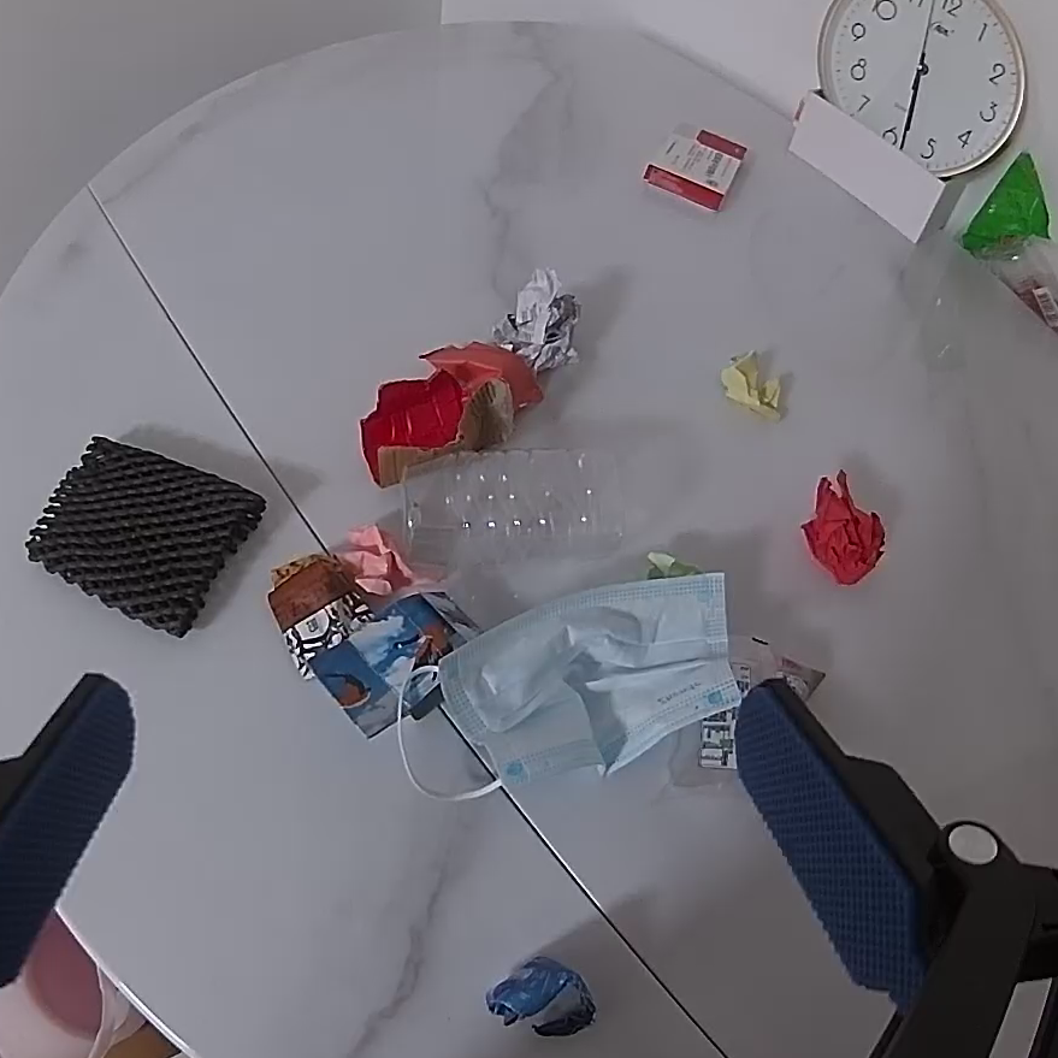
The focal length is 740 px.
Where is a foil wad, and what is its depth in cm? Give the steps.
Pixel: (543, 320)
Endpoints: (522, 357), (571, 294)
Span in pixels = √((571 - 522)² + (357 - 294)²) = 80 px
True span ≈ 5.7 cm
Depth = focal length × true span / span in pixels = 740 × 5.7 / 80 = 52.7 cm
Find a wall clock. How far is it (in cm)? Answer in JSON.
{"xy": [922, 68], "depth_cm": 58.0}
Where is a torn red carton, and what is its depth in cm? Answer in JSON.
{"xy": [435, 417], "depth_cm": 43.6}
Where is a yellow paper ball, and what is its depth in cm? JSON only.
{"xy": [756, 386], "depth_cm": 50.0}
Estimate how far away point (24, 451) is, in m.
0.464
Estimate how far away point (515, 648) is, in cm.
36.5
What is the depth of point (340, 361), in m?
0.519
